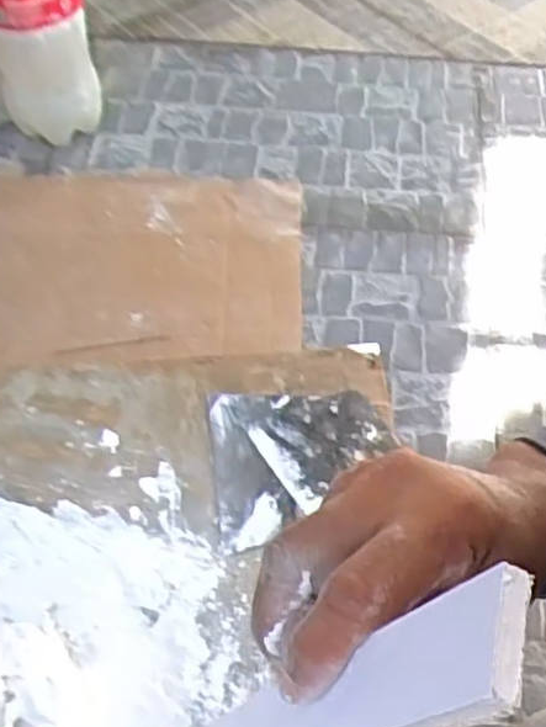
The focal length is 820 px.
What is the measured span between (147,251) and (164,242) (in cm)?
2.1

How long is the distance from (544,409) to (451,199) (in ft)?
0.93

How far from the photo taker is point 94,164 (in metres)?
0.92

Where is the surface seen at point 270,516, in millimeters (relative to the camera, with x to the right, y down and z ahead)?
(-2, 117, 618)

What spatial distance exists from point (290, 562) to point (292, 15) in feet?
3.21

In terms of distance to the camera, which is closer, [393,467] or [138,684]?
[393,467]

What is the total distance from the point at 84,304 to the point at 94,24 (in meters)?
0.45

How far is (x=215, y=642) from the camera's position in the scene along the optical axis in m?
0.56

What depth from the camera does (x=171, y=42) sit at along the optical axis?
106.0 centimetres

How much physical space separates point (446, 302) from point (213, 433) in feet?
0.87

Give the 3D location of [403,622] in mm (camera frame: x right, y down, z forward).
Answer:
(36, 71, 216)

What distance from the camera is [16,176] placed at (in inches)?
35.52

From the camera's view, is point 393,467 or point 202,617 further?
point 202,617

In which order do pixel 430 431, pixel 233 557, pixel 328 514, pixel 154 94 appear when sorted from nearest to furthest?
pixel 328 514 < pixel 233 557 < pixel 430 431 < pixel 154 94

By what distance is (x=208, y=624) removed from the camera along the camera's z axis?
0.57 meters

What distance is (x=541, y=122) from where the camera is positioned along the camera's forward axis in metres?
0.98

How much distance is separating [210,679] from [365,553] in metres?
0.35

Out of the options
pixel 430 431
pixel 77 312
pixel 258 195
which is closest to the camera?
pixel 430 431

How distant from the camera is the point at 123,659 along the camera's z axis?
0.56m

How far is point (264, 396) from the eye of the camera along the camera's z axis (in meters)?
0.69

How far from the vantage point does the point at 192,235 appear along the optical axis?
83.3cm

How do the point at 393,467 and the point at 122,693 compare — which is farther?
the point at 122,693

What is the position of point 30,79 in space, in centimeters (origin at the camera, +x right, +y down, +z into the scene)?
(-23.1, -26.9, 86.4)
